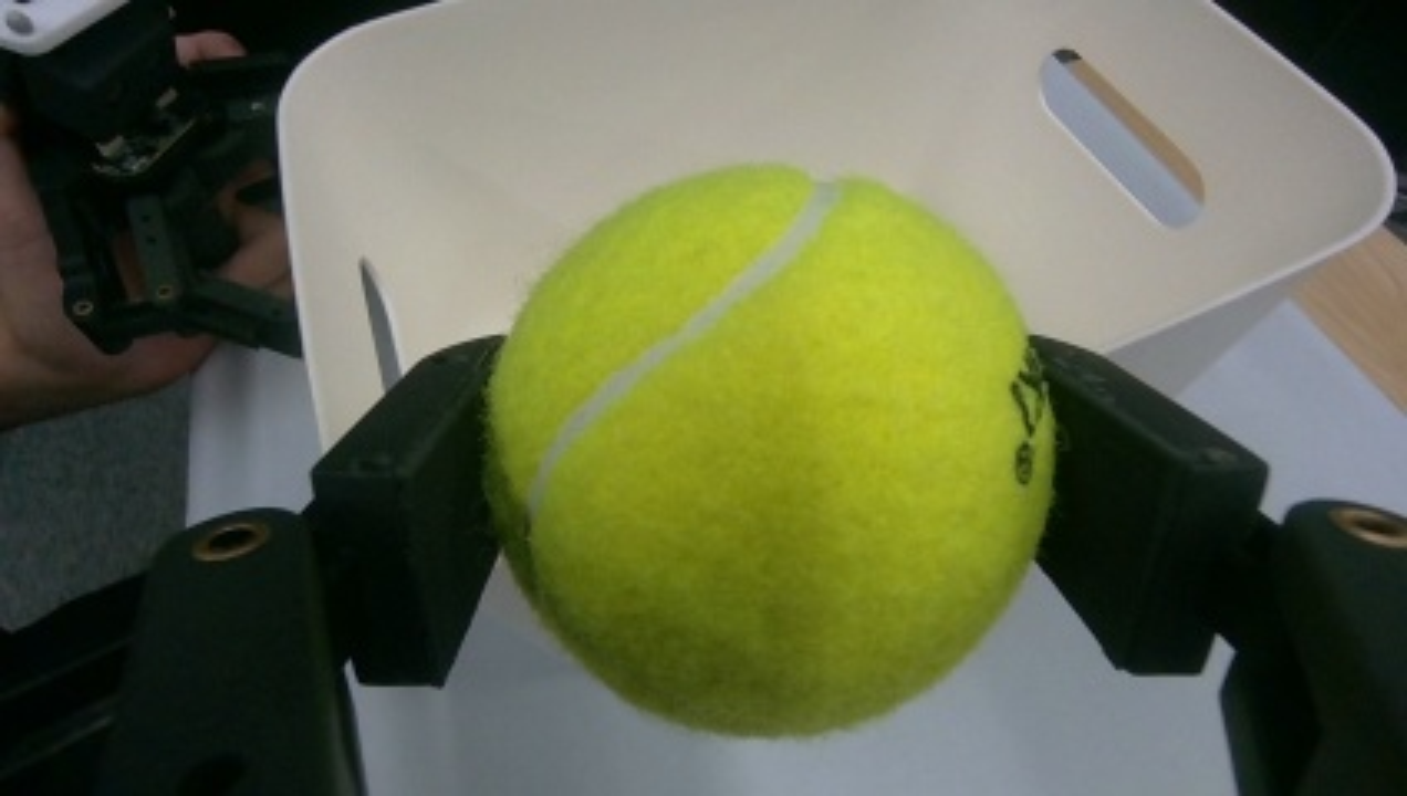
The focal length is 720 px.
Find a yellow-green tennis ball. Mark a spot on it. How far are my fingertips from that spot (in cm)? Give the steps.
Where the fingertips would meet: pixel (759, 439), depth ≈ 11.2 cm
Yellow-green tennis ball: pixel (768, 409), depth ≈ 6.9 cm
Forward = object depth - fingertip depth = 6.9 - 11.2 = -4.3 cm
Right of the fingertips ≈ -0.3 cm
Down from the fingertips ≈ -0.5 cm
Distance = √(forward² + right² + down²) = √((-4.3)² + (-0.3)² + (-0.5)²) = 4.3 cm
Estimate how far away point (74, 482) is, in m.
1.044
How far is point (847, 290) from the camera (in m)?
0.072
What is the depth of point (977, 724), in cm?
24.8
